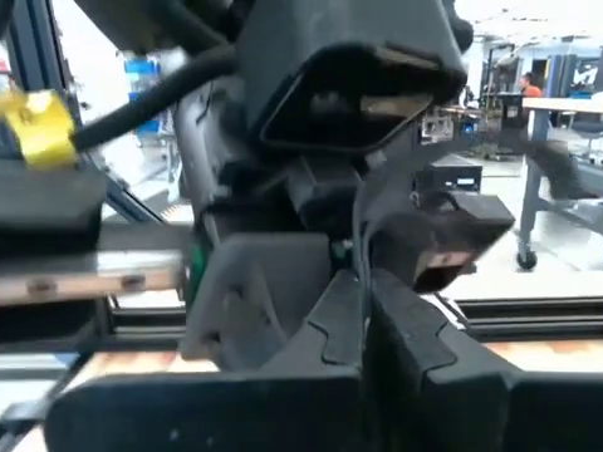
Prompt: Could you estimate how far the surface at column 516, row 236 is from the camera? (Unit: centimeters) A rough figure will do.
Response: 263 centimeters

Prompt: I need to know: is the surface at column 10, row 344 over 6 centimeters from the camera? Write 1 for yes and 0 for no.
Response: 1

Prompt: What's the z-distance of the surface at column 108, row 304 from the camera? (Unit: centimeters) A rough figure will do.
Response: 52 centimeters

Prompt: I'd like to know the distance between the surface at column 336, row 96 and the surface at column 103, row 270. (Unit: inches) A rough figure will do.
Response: 3 inches

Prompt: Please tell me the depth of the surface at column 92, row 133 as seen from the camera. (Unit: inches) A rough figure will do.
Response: 4 inches

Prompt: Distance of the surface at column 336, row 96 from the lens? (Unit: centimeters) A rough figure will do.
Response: 10 centimeters

